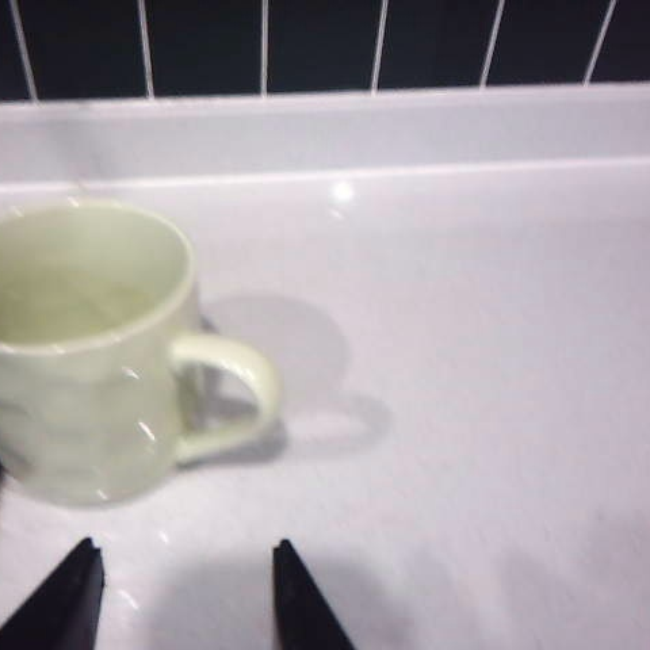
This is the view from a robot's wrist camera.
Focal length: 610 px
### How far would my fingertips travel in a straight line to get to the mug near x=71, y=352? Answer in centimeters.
9.9 centimeters

